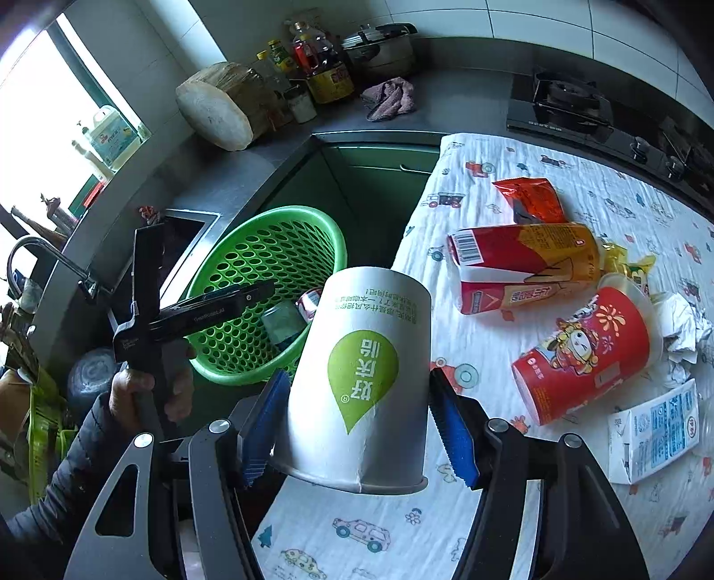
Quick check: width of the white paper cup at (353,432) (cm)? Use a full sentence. Measured across, the white paper cup at (353,432) comes to 5.0 centimetres.
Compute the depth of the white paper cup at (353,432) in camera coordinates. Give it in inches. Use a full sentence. In this image, the depth of the white paper cup at (353,432) is roughly 3.1 inches.
